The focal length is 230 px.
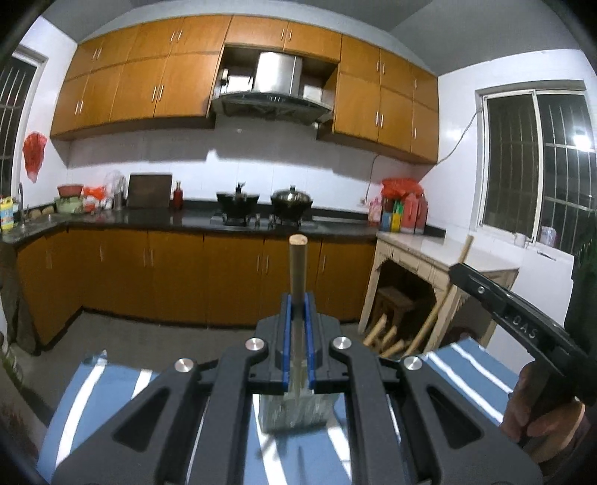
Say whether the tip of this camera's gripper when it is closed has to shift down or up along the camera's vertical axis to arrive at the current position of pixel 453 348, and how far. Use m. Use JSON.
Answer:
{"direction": "down", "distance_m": 0.326}

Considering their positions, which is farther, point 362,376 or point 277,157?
point 277,157

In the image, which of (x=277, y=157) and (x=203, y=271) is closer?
(x=203, y=271)

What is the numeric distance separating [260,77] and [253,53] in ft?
0.91

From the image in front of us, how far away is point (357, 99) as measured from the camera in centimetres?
149.1

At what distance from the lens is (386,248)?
1431 millimetres

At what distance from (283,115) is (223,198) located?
2.681 feet

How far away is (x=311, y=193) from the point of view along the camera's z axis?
1.98 m

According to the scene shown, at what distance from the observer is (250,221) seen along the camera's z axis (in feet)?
5.00

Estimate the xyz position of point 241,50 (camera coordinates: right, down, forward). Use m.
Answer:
(-0.437, -1.481, 1.257)

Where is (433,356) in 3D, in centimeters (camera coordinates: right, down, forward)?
(42.4, 35.3, 56.2)

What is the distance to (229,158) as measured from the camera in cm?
174.7

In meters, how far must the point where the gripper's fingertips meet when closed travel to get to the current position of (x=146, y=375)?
0.49

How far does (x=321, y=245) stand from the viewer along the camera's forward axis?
150.9 centimetres

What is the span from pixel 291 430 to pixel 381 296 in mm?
1242

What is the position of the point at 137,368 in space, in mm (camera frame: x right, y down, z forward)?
(-935, 729, 940)

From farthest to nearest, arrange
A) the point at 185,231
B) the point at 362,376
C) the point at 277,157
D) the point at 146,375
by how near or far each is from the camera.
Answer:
the point at 277,157, the point at 185,231, the point at 146,375, the point at 362,376

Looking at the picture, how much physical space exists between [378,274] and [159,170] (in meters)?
1.94

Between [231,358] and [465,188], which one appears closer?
[231,358]

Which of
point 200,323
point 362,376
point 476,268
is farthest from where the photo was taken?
point 200,323

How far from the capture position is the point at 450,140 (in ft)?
5.28

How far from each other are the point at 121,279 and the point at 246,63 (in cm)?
196.5

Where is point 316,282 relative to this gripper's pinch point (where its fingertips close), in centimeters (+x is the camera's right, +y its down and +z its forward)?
(13.1, 24.2, 145.3)

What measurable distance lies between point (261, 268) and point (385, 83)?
1.81m

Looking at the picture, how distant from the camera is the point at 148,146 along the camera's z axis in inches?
60.43

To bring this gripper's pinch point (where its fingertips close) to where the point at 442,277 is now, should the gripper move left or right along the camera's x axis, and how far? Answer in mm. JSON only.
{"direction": "right", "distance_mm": 690}

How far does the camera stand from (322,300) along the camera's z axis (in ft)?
5.38
